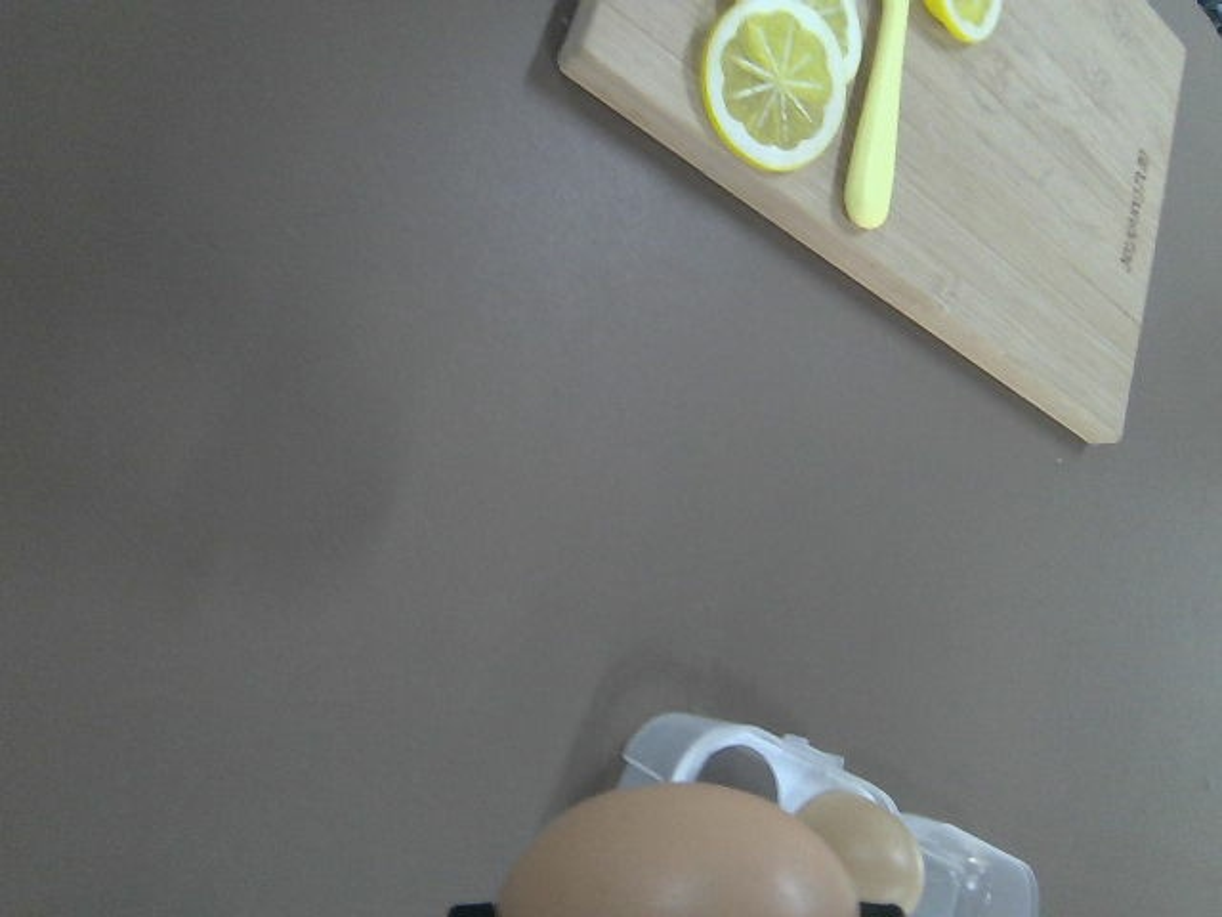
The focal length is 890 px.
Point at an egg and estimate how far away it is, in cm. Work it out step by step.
Position in the image: (669, 849)
Edge pixels: (529, 850), (827, 850)
Size in the image = 827 - 529 = 298 px
Actual size ≈ 5.4 cm
Distance = focal length × actual size / size in the image = 890 × 5.4 / 298 = 16.1 cm
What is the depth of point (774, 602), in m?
0.33
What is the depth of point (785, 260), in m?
0.34
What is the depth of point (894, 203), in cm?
35.1
